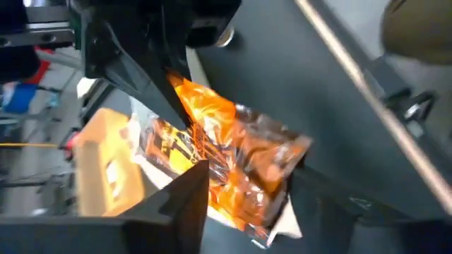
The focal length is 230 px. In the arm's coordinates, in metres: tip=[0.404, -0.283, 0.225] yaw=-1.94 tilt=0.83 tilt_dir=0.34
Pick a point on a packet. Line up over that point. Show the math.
Packet: pixel (233, 155)
Going straight down, the gripper lands at: (252, 169)
Offset right in the picture ~ -0.010 m
Offset up in the picture ~ 0.008 m
Picture right, in the arm's axes = (cos(yaw), sin(yaw)) = (cos(-1.94), sin(-1.94)) = (-0.361, -0.933)
Picture up, in the arm's axes = (-sin(yaw), cos(yaw)) = (0.933, -0.361)
Move = offset right * picture right + offset up * picture up = -0.010 * (-0.361, -0.933) + 0.008 * (0.933, -0.361) = (0.011, 0.006) m
Goal = tip + move = (0.404, -0.283) + (0.011, 0.006) = (0.415, -0.277) m
Length of the move = sqrt(0.011**2 + 0.006**2) = 0.013 m
Lined up before moving (within 0.02 m)? 0.013 < 0.02, so yes
